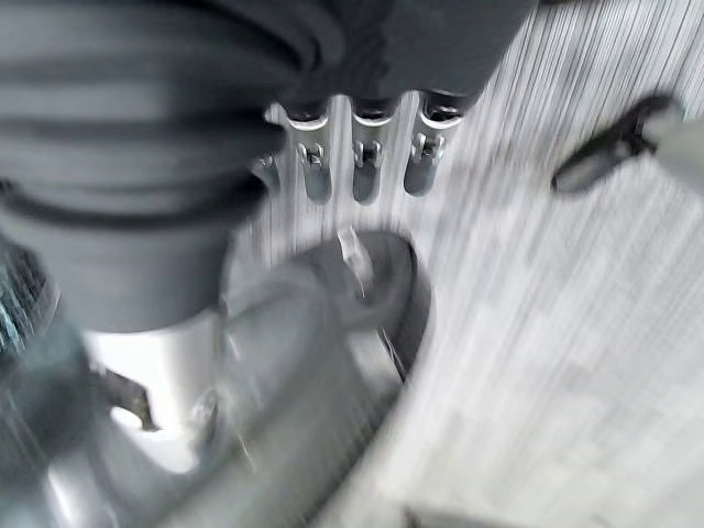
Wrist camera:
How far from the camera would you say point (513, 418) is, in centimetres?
85.3 cm
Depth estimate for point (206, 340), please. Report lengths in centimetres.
8.3 cm
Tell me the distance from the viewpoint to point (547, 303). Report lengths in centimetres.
66.3 cm
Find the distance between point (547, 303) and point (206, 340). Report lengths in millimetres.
727 mm
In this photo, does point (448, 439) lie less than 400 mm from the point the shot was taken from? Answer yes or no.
no
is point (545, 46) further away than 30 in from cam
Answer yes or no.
no
